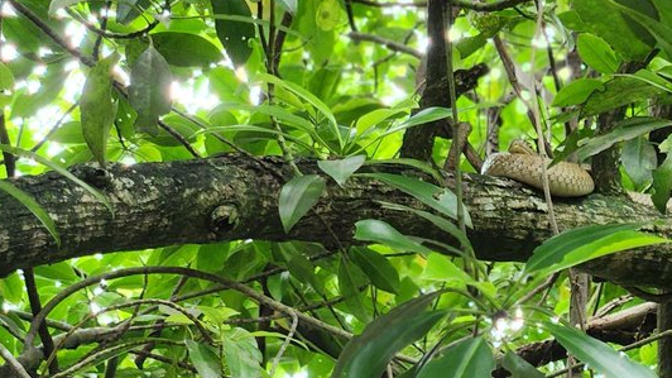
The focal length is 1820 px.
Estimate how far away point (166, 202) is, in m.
1.986
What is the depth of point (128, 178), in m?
1.976
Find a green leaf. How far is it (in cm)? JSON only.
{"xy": [586, 247], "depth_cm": 154.2}
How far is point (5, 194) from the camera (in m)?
1.923
